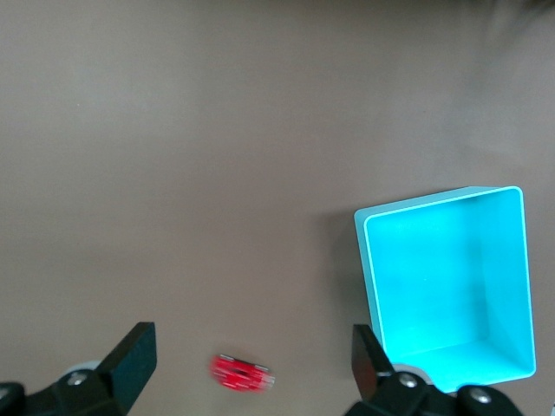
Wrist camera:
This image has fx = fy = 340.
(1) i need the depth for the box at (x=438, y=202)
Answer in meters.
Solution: 0.503 meters.
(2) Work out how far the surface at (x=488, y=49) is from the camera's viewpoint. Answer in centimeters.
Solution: I'd estimate 54.9 centimeters.
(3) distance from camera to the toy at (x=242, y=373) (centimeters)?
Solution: 63.9 centimeters.
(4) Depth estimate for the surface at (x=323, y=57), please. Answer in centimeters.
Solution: I'd estimate 54.4 centimeters.
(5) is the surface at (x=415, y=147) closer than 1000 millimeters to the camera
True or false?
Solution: True
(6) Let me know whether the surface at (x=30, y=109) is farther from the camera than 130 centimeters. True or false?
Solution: False
